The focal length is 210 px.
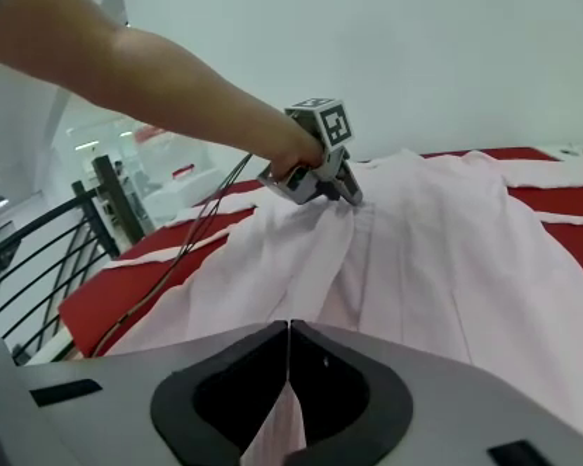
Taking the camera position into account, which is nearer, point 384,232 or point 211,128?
point 211,128

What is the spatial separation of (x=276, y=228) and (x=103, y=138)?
15.288 feet

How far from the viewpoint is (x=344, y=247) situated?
28.7 centimetres

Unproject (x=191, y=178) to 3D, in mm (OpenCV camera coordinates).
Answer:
(-413, -221, 809)

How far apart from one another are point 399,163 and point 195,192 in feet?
2.40

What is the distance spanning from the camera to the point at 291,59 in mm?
601

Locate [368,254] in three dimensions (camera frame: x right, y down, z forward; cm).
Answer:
(9.8, 2.8, 26.0)

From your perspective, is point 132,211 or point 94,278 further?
point 132,211

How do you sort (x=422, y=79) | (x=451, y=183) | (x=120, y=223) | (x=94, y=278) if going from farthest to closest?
(x=120, y=223) → (x=422, y=79) → (x=94, y=278) → (x=451, y=183)

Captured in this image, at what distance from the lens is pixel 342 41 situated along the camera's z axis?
518mm

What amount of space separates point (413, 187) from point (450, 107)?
1.325 ft

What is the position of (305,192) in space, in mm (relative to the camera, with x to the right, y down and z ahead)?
(21, -60, 312)

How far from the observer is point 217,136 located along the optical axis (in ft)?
0.73

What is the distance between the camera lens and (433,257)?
22.0cm

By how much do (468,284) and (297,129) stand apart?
267 millimetres

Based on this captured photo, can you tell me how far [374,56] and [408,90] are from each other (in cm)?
15.0

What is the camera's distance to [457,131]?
0.53 meters

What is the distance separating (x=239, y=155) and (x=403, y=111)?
0.67 metres

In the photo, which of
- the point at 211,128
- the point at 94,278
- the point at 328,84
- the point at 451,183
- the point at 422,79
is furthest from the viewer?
the point at 328,84

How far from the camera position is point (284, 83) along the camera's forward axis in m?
0.66

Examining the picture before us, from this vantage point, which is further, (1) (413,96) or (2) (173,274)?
(1) (413,96)

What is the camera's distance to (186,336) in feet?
0.72

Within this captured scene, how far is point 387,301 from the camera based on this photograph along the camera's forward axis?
0.20 metres
